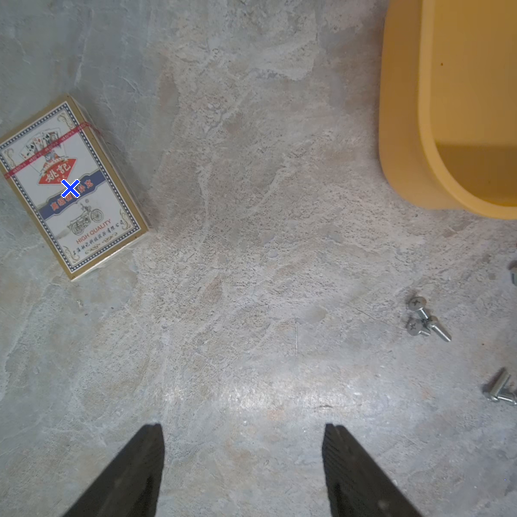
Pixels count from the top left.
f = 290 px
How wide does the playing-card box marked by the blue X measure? Around 5.7 cm across.
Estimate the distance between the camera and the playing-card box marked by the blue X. 17.2 cm or so.
